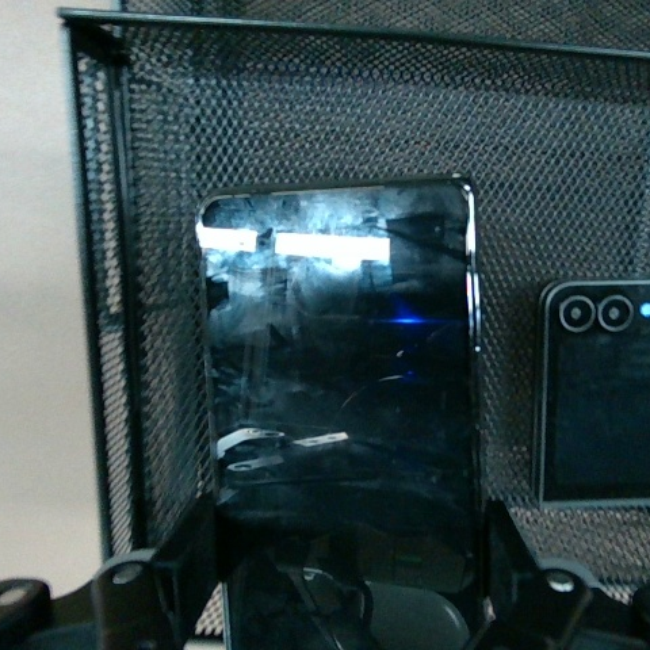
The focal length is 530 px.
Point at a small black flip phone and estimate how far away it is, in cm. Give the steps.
Pixel: (643, 394)
Edges: (642, 280), (642, 504)
Span in pixels = 504 − 280 = 224 px
True span ≈ 8.0 cm
Depth = focal length × true span ÷ span in pixels = 530 × 8.0 ÷ 224 = 18.9 cm
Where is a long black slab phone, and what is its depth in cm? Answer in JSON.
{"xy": [337, 394], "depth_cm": 13.9}
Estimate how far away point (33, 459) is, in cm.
32.7
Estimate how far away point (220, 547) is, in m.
0.143
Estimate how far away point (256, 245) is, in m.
0.137
